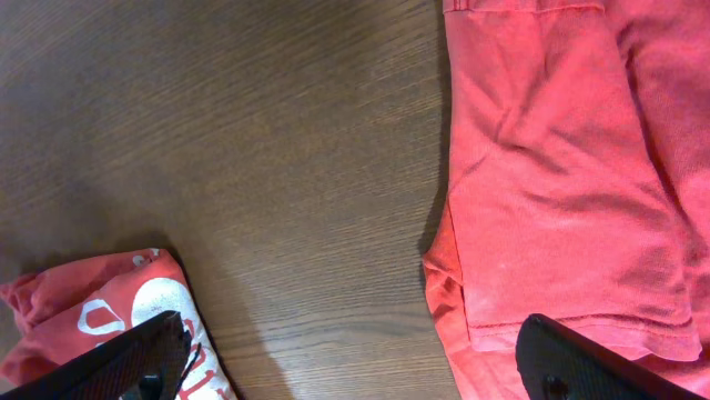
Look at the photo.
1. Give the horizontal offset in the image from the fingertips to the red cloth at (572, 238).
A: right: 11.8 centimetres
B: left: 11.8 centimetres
A
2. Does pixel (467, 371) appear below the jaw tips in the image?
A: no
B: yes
B
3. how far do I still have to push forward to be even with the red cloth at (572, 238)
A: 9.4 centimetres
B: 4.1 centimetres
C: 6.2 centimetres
A
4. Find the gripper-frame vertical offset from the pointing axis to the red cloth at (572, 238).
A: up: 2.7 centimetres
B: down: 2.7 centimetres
B
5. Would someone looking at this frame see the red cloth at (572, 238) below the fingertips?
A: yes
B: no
B
